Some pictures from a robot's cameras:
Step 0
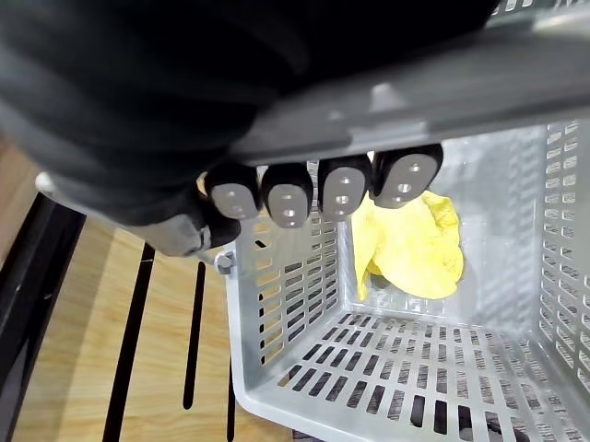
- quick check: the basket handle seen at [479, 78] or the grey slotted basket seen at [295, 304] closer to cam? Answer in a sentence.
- Between the basket handle seen at [479, 78] and the grey slotted basket seen at [295, 304], the one more in the foreground is the basket handle.
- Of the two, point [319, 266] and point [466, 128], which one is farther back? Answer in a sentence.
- Between point [319, 266] and point [466, 128], the one lying at greater depth is point [319, 266].
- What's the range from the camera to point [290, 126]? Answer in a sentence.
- Seen from the camera, point [290, 126] lies at a depth of 6.8 centimeters.
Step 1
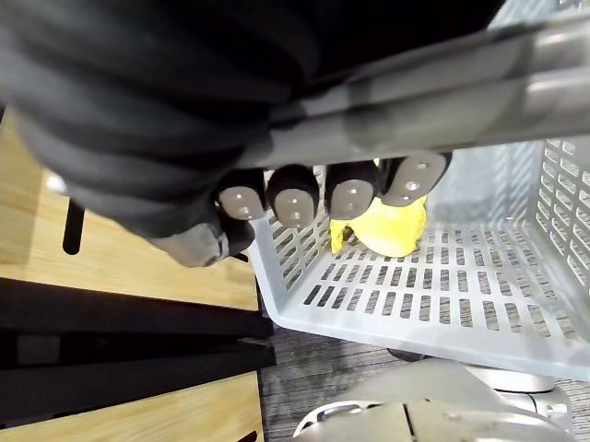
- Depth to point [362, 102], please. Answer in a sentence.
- The distance between the lens and point [362, 102] is 6.1 centimeters.
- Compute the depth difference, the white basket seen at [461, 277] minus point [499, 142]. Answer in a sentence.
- Taking point [499, 142] as the reference, the white basket seen at [461, 277] is farther away by 20.8 centimeters.
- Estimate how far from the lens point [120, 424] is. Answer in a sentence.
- Point [120, 424] has a depth from the camera of 38.9 centimeters.
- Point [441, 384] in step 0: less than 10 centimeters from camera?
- No
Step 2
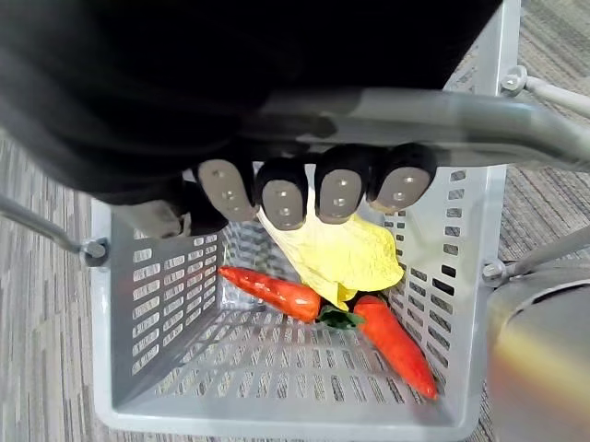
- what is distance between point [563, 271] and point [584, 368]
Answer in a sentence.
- The 3D distance between point [563, 271] and point [584, 368] comes to 4.3 centimeters.
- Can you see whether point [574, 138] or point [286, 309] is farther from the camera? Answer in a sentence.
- Of point [574, 138] and point [286, 309], the one with the larger depth is point [286, 309].
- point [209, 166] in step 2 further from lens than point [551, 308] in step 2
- No
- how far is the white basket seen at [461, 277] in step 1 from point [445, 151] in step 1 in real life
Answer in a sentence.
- distance from point [445, 151] in step 1 to the white basket seen at [461, 277] in step 1 is roughly 24.4 centimeters
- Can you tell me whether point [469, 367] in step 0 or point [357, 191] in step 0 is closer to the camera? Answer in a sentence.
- Point [469, 367] in step 0 and point [357, 191] in step 0 differ in depth, and the closer of them is point [357, 191] in step 0.
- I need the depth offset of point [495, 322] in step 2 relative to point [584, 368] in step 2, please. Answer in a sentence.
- Measured from the camera, point [495, 322] in step 2 sits behind point [584, 368] in step 2 by 3.9 centimeters.
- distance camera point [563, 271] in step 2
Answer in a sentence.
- Point [563, 271] in step 2 has a depth from the camera of 10.7 centimeters.
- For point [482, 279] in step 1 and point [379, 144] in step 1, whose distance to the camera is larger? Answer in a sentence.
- Of point [482, 279] in step 1 and point [379, 144] in step 1, the more distant from the viewpoint is point [482, 279] in step 1.
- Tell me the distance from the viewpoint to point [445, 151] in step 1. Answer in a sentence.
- The distance between the camera and point [445, 151] in step 1 comes out to 6.8 centimeters.
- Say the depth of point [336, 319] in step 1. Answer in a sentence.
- The distance between the camera and point [336, 319] in step 1 comes out to 26.7 centimeters.
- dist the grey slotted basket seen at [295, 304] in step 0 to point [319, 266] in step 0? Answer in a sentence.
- The direct distance between the grey slotted basket seen at [295, 304] in step 0 and point [319, 266] in step 0 works out to 6.4 centimeters.
